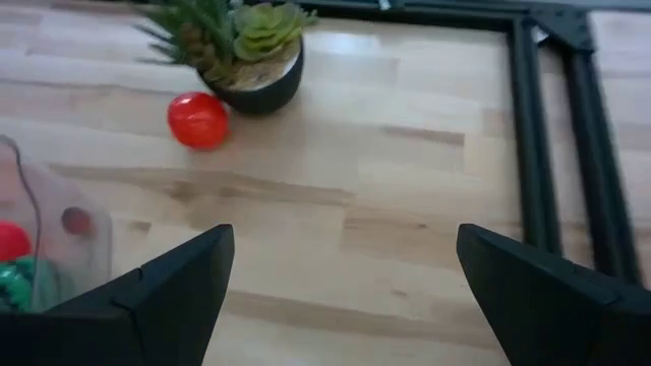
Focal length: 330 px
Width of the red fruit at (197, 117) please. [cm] Approx. 5.3 centimetres
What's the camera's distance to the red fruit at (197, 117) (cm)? Approx. 29.8 centimetres
